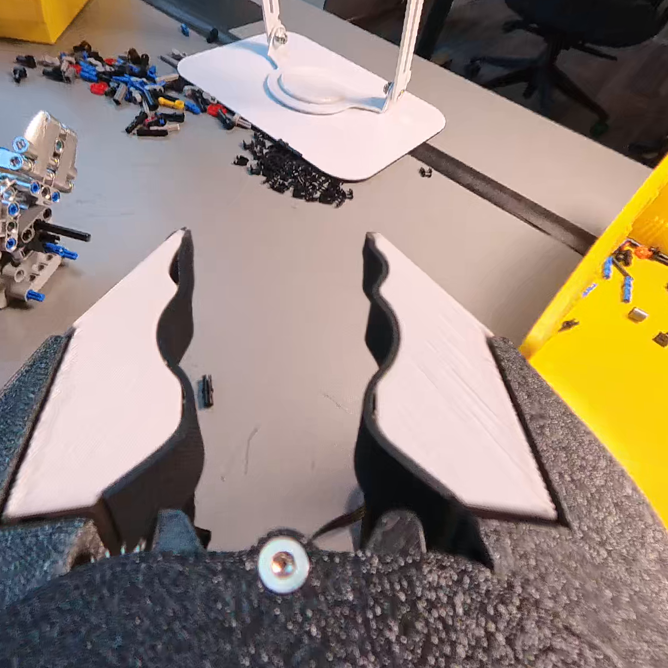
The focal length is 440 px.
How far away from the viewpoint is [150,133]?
0.314 meters

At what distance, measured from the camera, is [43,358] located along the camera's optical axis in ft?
0.266

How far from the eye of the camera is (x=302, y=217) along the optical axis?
304 mm

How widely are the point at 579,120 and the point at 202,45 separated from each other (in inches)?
83.15

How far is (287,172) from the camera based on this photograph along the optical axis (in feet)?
1.062

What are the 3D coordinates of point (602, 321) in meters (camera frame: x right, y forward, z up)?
(0.167, 0.305, 0.013)

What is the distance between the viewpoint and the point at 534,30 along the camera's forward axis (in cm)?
168.6

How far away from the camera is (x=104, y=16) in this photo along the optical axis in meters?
0.402

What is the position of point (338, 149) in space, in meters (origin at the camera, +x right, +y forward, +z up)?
(0.000, 0.350, 0.156)

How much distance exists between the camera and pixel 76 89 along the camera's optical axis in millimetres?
329

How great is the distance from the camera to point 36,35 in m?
0.343

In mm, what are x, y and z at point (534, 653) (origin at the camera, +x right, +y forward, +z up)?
(19, 52, -32)

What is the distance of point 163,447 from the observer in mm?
69

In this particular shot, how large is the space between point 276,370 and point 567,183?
320 millimetres
